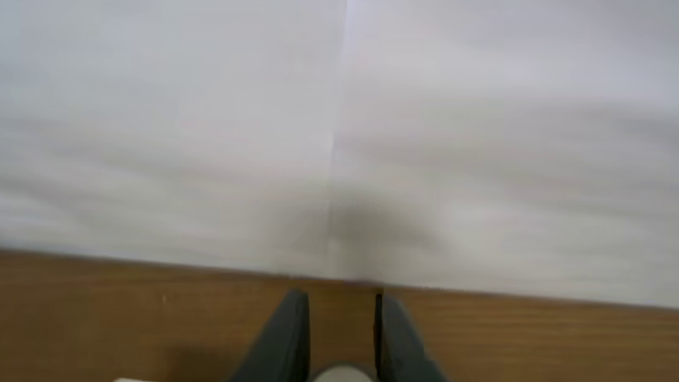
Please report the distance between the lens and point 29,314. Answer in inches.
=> 14.8
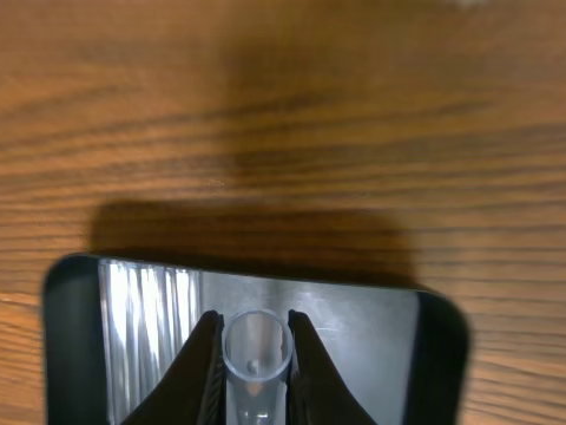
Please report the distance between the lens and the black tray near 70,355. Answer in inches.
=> 7.3
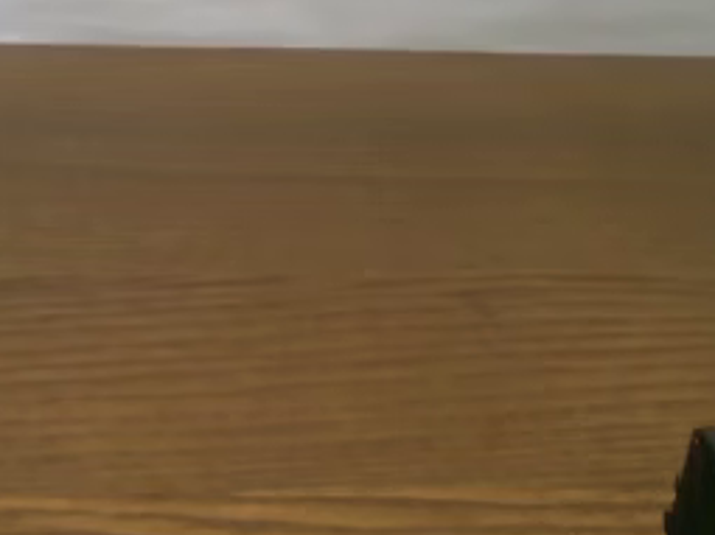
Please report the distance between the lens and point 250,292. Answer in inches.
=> 16.0
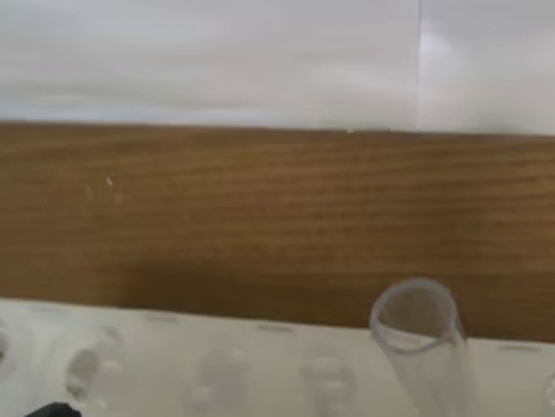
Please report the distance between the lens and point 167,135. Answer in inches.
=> 13.3
